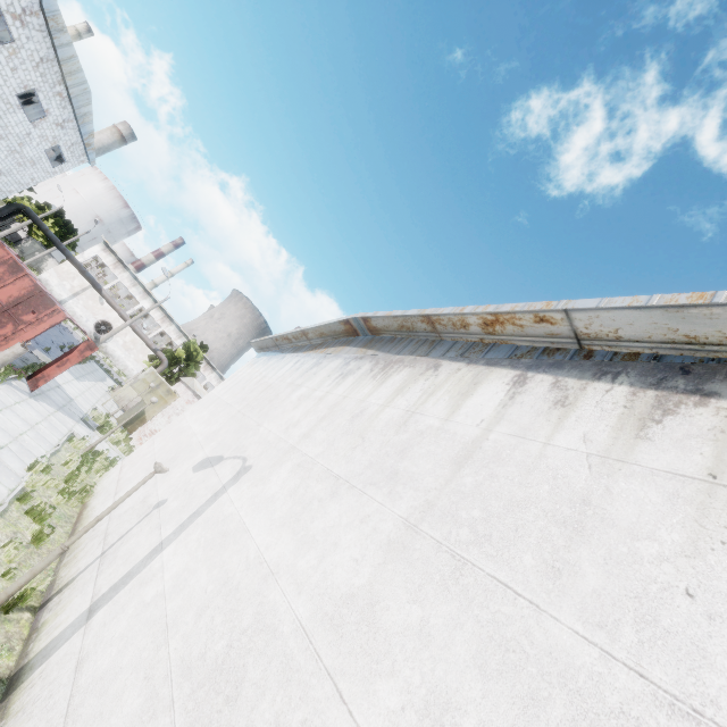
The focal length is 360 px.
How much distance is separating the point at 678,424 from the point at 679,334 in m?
0.97

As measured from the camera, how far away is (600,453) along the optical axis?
3193 mm

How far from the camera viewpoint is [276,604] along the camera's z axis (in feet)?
12.6

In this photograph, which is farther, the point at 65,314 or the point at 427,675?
the point at 65,314

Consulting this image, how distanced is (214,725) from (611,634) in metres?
3.28

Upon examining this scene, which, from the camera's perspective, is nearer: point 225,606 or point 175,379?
point 225,606

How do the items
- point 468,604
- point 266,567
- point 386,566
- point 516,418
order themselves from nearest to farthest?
point 468,604, point 386,566, point 516,418, point 266,567

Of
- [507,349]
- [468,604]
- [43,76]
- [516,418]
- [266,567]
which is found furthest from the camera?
[43,76]

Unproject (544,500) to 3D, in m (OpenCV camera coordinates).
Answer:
(1.56, 1.18, 3.13)

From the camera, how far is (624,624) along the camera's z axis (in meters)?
2.20

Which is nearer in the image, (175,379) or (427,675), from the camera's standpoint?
(427,675)

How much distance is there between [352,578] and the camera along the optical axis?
140 inches

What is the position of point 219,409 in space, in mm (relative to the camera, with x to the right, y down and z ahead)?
(-4744, 1519, 12000)

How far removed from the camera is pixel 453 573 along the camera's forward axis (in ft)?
9.99

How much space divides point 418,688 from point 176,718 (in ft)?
8.27

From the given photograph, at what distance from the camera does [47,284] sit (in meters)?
45.8

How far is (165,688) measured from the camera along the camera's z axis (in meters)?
3.74

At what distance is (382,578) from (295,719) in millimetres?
1168

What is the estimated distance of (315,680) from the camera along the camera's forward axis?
295 cm

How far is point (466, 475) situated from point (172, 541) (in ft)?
17.7

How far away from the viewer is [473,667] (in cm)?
244

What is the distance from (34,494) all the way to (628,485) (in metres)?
13.4

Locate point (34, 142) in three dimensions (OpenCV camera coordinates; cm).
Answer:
(-2170, -1458, 2398)
